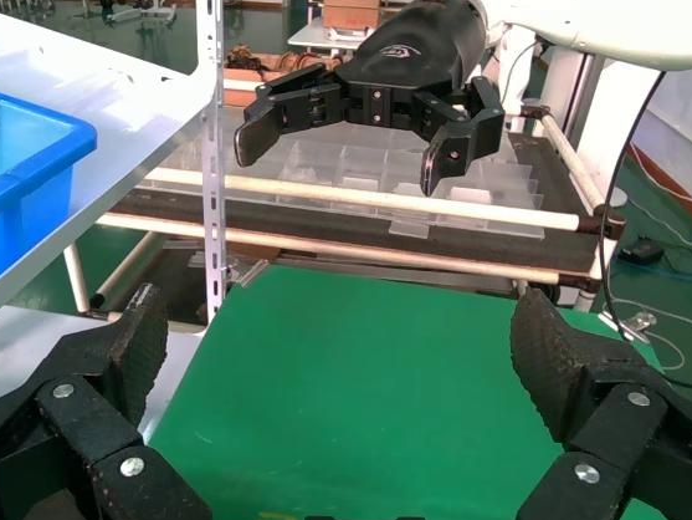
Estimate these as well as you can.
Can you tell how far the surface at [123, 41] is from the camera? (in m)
approx. 4.324 m

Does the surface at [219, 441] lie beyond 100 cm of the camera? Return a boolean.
false

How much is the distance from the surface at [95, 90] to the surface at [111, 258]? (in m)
approx. 1.507 m

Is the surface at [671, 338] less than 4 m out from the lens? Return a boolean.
true

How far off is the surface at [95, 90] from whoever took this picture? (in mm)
approx. 541 mm

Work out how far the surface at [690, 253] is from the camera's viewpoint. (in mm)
approx. 2605 mm

